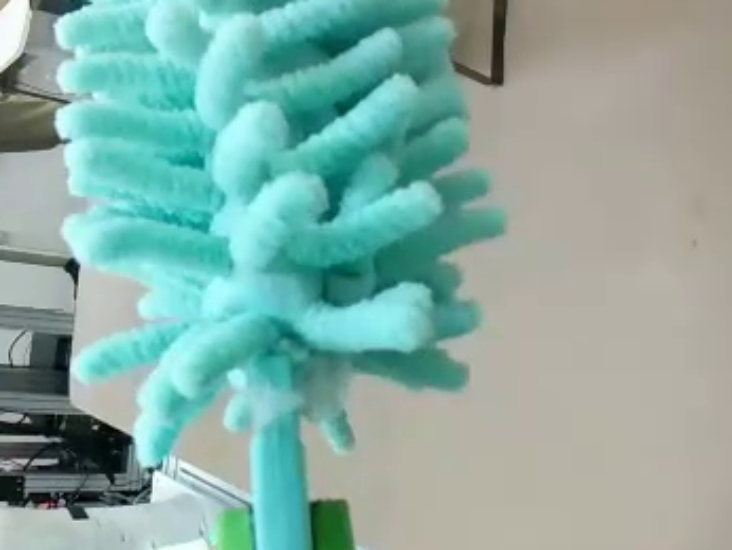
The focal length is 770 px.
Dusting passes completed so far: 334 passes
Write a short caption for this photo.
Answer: A fluffy teal duster held up close to the camera by a gripper with green fingers.
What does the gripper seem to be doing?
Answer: It seems to be holding a cleaning tool, perhaps to dust something.
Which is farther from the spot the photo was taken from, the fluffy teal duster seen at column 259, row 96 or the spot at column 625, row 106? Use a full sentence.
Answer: In this photo, of the fluffy teal duster seen at column 259, row 96 and the spot at column 625, row 106, the more distant one is the spot at column 625, row 106.
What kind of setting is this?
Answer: It looks like an indoor workspace or lab with a plain pale surface and some equipment and cables off to the left.
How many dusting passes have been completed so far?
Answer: So far, 334 passes have been completed.
